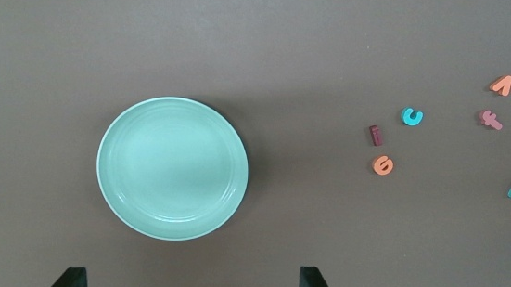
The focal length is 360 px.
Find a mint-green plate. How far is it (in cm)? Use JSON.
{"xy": [172, 158], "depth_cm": 48.6}
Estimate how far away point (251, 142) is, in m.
0.485
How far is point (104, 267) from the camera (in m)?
0.532
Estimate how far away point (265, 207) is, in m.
0.506
